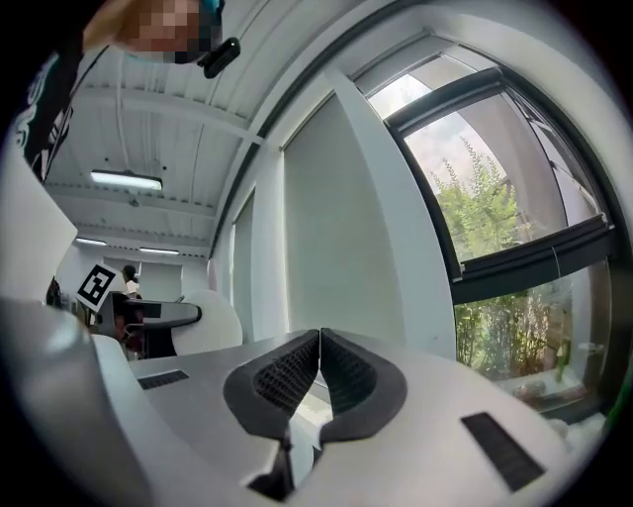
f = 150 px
dist point [383, 146] to point [365, 356]?
(A) 0.482 metres
(B) 0.244 metres
(C) 0.953 metres
(D) 0.123 metres

A

Guess how far point [221, 193] is from the lens.
(A) 2.259 metres
(B) 1.280 metres

A

Is it more than 0.22 metres from the camera to point [383, 146]?
(A) No
(B) Yes

B

is point [228, 252] more distant from the lens than point [314, 117]
(A) Yes
(B) No

A

What's the range from the camera to point [365, 356]?
(A) 0.045 metres
(B) 0.065 metres

B

Let me know the depth of point [333, 368].
(A) 0.084 metres
(B) 0.152 metres

A

